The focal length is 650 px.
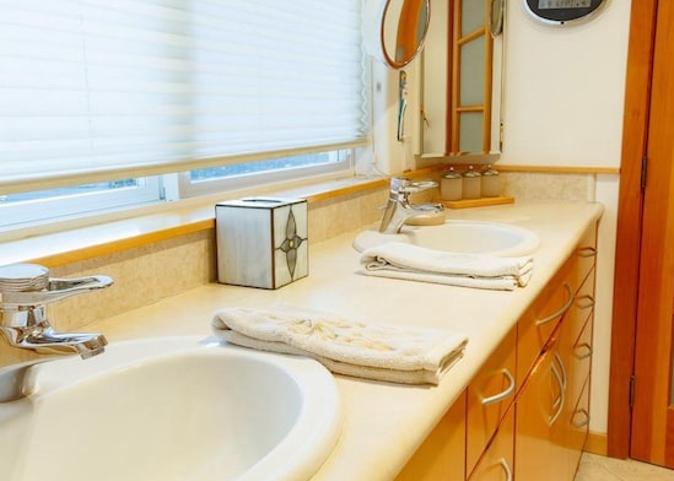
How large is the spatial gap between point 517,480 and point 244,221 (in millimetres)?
741

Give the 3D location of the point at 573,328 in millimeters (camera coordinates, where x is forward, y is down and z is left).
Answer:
(1896, 254, -687)

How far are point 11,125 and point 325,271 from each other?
2.16 feet

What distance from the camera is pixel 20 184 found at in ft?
3.57

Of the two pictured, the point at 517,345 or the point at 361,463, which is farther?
the point at 517,345

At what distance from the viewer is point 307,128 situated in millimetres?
1904

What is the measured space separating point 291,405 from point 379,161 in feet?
4.80

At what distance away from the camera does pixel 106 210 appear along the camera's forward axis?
1.32 m

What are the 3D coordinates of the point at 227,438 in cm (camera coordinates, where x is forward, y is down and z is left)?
(86, 26, 14)

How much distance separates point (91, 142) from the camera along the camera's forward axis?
121 cm

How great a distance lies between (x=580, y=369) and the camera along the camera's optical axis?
2.10 m

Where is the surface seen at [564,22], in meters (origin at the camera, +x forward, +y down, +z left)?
(2.22, -0.74, -0.78)

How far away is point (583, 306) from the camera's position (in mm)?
2045

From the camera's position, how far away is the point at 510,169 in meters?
2.40

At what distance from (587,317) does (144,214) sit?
150 cm

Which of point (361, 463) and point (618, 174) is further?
point (618, 174)

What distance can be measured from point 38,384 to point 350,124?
4.87ft

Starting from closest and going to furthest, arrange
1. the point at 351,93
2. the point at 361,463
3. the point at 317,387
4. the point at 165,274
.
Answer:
the point at 361,463 < the point at 317,387 < the point at 165,274 < the point at 351,93

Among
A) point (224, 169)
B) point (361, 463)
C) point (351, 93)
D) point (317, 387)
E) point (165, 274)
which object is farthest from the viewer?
point (351, 93)

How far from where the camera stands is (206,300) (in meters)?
1.19

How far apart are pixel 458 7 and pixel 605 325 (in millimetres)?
1230

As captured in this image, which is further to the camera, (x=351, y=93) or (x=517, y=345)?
(x=351, y=93)

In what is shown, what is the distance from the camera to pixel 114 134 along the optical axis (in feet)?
4.13
